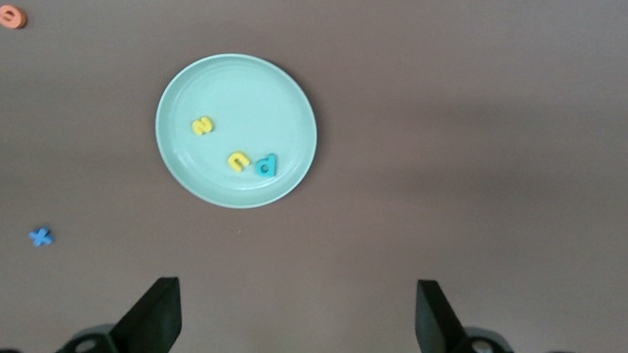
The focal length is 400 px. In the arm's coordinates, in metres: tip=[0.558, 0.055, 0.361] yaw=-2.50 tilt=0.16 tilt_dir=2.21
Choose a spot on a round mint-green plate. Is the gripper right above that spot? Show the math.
Round mint-green plate: pixel (260, 112)
Where the gripper would land: (316, 111)
Gap right in the picture: about -0.072 m
Gap up in the picture: about 0.001 m
Picture right, in the arm's axes = (cos(yaw), sin(yaw)) = (cos(-2.50), sin(-2.50)) = (-0.801, -0.598)
Picture up, in the arm's axes = (-sin(yaw), cos(yaw)) = (0.598, -0.801)
Move = gap right * picture right + gap up * picture up = -0.072 * (-0.801, -0.598) + 0.001 * (0.598, -0.801) = (0.058, 0.042) m
Target = tip + move = (0.558, 0.055) + (0.058, 0.042) = (0.616, 0.097) m
Distance to move = sqrt(0.058^2 + 0.042^2) = 0.072 m
Lined up (within 0.02 m)? 0.072 >= 0.02, so no
